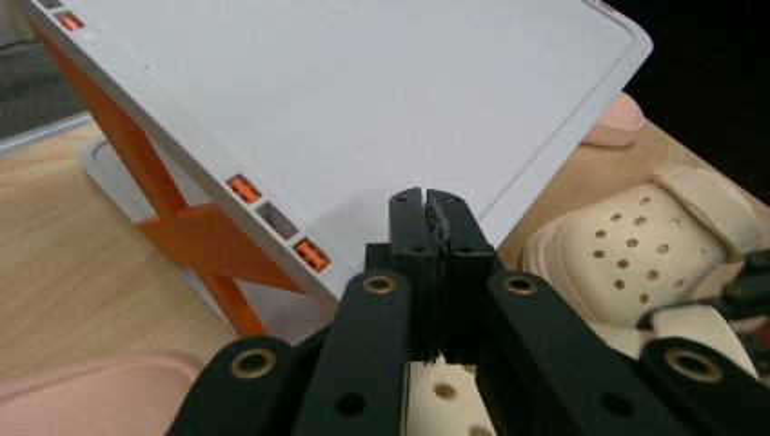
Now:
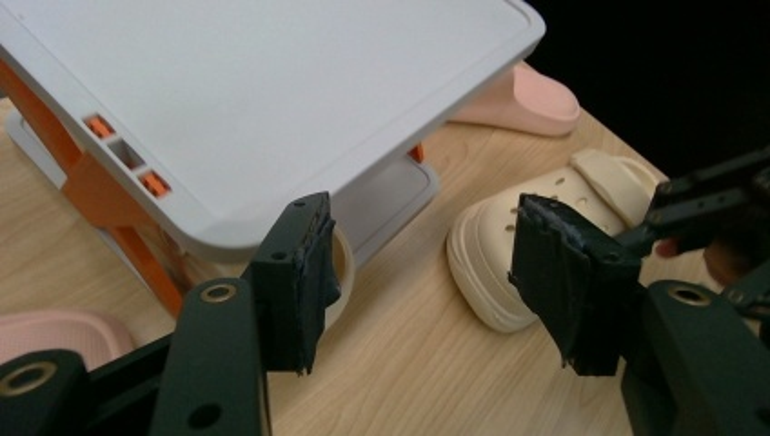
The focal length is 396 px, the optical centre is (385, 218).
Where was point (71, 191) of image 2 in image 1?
[157, 231]
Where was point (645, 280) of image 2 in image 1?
hidden
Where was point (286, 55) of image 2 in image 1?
[407, 90]
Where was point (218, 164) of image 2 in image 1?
[366, 224]
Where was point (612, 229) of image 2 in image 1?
[710, 254]
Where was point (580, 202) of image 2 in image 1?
[671, 224]
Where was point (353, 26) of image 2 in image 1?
[464, 53]
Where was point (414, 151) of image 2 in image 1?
hidden
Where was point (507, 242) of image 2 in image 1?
[599, 270]
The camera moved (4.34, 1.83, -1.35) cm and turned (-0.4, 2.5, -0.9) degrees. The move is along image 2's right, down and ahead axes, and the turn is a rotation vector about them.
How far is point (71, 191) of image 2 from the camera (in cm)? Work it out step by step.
Match in image 1: (157, 231)
Lens distortion: small
Without the rotation = (157, 231) rotated by (0.4, -2.5, 0.9) degrees = (133, 225)
Disparity in x = 133 − 71 = 62 px
Pixels from centre = 133 − 385 = -252 px
Depth = (focal length × move right − pixels from centre × move ahead) / disparity = (396 × 4.34 − (-252) × (-1.35)) / 62 = (1718.64 − 340.2) / 62 = 1378.44 / 62 = 22.2 cm
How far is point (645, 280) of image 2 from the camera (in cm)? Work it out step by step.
Match in image 1: hidden, so can't triangulate
Estimated depth ≈ 39.3 cm
